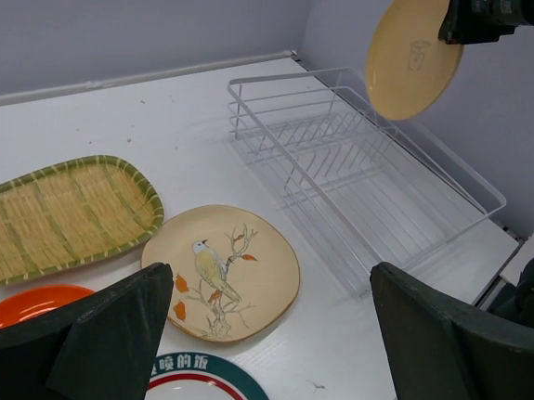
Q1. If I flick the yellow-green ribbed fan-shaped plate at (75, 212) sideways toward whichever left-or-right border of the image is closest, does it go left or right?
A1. Left

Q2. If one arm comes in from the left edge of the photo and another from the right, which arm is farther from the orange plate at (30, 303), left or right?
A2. Right

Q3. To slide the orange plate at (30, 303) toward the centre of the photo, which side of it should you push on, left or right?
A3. Left

